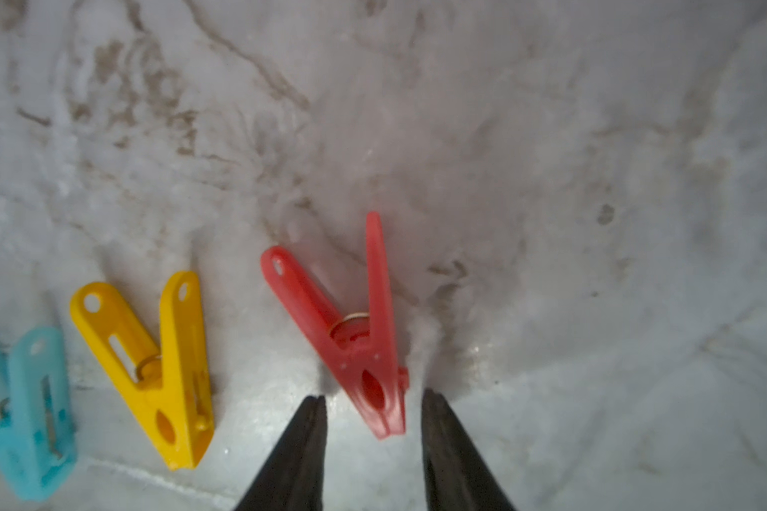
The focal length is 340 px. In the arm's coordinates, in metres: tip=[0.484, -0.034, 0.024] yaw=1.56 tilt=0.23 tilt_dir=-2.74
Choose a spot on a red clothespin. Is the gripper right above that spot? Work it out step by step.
Red clothespin: pixel (370, 381)
Going straight down, the gripper lands at: (377, 413)
Gap right in the picture: about -0.002 m
Gap up in the picture: about 0.014 m
Picture right, in the arm's axes = (cos(yaw), sin(yaw)) = (cos(1.56), sin(1.56)) = (0.011, 1.000)
Picture up, in the arm's axes = (-sin(yaw), cos(yaw)) = (-1.000, 0.011)
Move = gap right * picture right + gap up * picture up = -0.002 * (0.011, 1.000) + 0.014 * (-1.000, 0.011) = (-0.014, -0.002) m
New position = tip + move = (0.484, -0.034) + (-0.014, -0.002) = (0.470, -0.036) m
Distance to move = sqrt((-0.014)^2 + (-0.002)^2) = 0.014 m
Lined up (within 0.02 m)? 0.014 < 0.02, so yes
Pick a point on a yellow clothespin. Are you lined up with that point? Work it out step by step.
Yellow clothespin: pixel (167, 394)
Going straight down, the gripper lands at: (377, 413)
Gap right in the picture: about -0.056 m
Gap up in the picture: about 0.008 m
Picture right, in the arm's axes = (cos(yaw), sin(yaw)) = (cos(1.56), sin(1.56)) = (0.011, 1.000)
Picture up, in the arm's axes = (-sin(yaw), cos(yaw)) = (-1.000, 0.011)
Move = gap right * picture right + gap up * picture up = -0.056 * (0.011, 1.000) + 0.008 * (-1.000, 0.011) = (-0.009, -0.056) m
New position = tip + move = (0.484, -0.034) + (-0.009, -0.056) = (0.475, -0.090) m
Distance to move = sqrt((-0.009)^2 + (-0.056)^2) = 0.057 m
Lined up (within 0.02 m)? 0.057 >= 0.02, so no
